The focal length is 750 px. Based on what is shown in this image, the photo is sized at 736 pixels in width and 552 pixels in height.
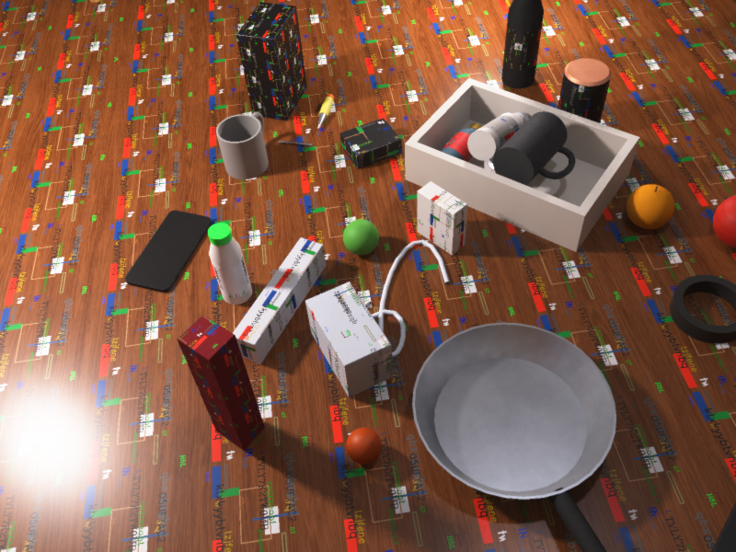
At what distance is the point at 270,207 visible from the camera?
1.195 metres

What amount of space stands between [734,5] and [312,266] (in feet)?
3.508

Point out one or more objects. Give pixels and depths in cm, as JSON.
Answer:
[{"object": "box", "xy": [272, 60], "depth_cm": 124.1}, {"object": "phone", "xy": [168, 251], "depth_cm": 113.3}]

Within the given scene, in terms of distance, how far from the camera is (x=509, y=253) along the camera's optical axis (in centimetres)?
110.5

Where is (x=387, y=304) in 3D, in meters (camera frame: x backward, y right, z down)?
(-1.056, 0.028, 0.040)

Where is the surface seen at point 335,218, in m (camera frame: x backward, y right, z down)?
(-1.171, -0.051, -0.090)

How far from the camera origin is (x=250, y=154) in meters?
1.205

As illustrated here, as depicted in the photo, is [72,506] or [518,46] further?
[518,46]

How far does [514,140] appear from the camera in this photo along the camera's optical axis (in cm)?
110.4

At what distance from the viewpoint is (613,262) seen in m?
1.083

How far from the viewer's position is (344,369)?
0.912 meters

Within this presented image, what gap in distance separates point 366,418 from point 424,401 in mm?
78

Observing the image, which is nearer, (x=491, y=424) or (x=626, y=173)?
(x=491, y=424)

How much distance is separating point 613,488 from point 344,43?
3.278ft

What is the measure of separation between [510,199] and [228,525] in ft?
1.971

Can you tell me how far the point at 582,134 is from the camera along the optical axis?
3.893 feet

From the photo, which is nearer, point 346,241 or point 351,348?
point 351,348

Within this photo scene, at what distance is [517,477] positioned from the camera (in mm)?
874
